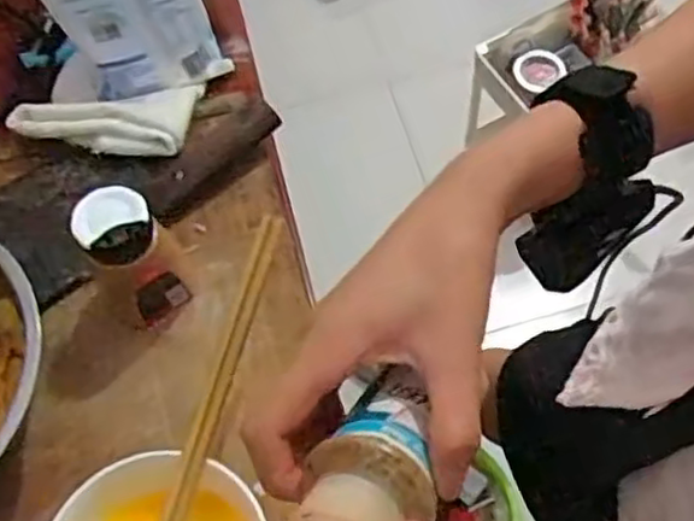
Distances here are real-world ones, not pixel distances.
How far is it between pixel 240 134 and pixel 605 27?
864 millimetres

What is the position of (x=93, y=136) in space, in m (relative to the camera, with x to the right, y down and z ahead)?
(-0.194, -0.095, 0.630)

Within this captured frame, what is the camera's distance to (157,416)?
553 mm

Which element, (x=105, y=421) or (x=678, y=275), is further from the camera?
(x=105, y=421)

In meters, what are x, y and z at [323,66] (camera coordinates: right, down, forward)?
(-0.051, -0.433, 1.809)

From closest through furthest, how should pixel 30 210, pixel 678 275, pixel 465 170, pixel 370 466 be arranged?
pixel 370 466
pixel 465 170
pixel 678 275
pixel 30 210

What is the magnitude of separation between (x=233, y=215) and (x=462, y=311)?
36.2cm

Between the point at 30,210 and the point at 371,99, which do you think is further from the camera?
the point at 371,99

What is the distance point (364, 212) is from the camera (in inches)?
79.20

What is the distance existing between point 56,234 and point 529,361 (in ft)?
1.41

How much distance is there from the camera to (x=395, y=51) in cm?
188.8

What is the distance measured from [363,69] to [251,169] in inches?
50.02

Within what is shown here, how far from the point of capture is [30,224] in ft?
2.00

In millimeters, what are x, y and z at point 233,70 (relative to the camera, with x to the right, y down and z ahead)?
(-101, -170, 728)

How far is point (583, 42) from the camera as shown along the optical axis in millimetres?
1355

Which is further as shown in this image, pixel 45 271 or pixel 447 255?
pixel 45 271

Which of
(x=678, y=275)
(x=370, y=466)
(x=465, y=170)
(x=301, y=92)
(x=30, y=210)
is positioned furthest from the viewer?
(x=301, y=92)

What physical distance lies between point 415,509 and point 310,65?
1.61 metres

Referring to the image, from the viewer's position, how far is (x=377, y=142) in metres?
1.95

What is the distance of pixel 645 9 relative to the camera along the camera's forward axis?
1.29 meters

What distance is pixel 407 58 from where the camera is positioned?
1908 mm

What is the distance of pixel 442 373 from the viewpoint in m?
0.29

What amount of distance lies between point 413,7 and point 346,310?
170.6cm
